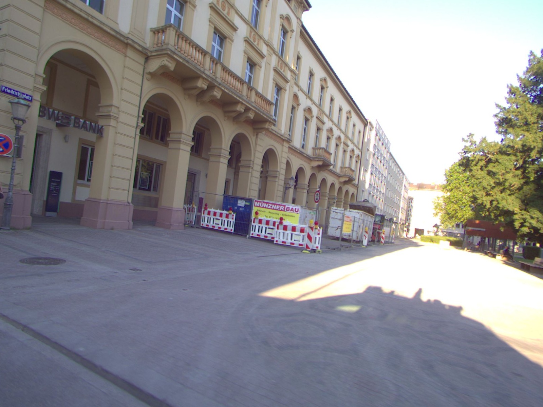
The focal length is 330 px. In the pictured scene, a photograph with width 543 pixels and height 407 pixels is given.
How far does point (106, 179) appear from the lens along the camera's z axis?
1248 centimetres

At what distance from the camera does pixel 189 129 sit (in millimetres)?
16216

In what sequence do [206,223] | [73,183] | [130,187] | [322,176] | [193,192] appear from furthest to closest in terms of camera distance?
1. [322,176]
2. [193,192]
3. [206,223]
4. [73,183]
5. [130,187]

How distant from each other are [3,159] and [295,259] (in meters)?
9.22

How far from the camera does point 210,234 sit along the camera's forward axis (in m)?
15.4

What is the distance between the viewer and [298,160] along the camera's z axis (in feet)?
97.7

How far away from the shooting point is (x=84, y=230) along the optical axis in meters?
10.9

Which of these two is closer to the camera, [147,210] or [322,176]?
[147,210]

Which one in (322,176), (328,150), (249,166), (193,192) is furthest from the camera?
(322,176)

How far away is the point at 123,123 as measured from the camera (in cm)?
1281

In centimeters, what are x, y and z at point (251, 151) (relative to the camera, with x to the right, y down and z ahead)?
(-132, -321, 2160)

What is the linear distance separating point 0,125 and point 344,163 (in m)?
37.5

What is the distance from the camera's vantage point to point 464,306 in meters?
6.89

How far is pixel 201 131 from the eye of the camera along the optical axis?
76.3ft

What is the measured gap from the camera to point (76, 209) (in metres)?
15.6

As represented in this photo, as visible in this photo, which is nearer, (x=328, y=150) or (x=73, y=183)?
(x=73, y=183)

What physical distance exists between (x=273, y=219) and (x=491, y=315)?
421 inches

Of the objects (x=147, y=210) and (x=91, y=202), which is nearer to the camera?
(x=91, y=202)

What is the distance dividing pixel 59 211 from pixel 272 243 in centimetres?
987

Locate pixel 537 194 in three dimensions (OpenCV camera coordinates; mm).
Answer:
(17511, -557, 22948)

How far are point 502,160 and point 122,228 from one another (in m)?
24.4

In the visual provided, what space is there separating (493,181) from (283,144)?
1461 cm

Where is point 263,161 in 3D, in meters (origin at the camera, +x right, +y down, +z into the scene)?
(-0.66, -3.11, 25.99)
